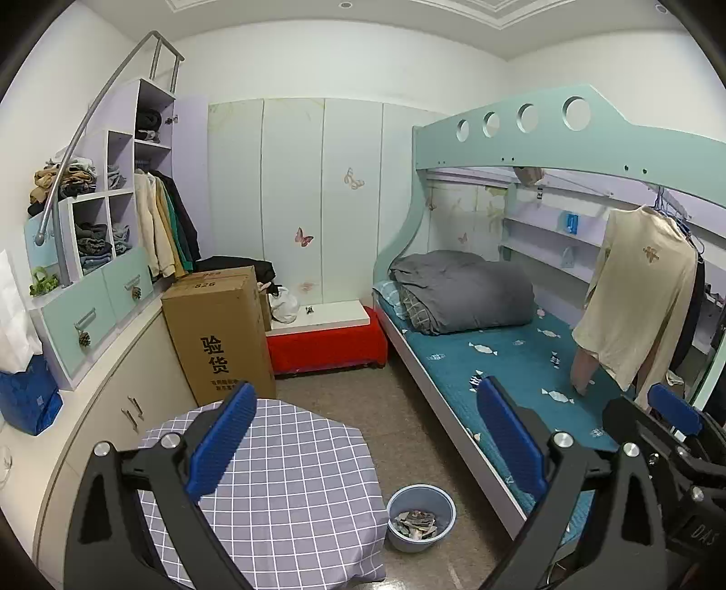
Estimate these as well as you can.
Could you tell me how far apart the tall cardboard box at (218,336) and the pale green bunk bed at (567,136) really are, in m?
Approximately 1.62 metres.
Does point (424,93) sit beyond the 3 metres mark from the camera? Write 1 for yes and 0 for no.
0
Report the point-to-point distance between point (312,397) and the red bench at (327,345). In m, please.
Approximately 0.35 metres.
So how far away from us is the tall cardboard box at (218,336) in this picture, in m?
Approximately 1.19 metres.
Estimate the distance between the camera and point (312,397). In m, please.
Approximately 1.68 metres.
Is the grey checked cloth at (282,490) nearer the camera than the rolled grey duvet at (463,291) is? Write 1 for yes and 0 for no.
1
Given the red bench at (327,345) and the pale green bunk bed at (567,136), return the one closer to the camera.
The pale green bunk bed.
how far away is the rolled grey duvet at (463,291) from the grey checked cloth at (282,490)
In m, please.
Approximately 1.38 metres.
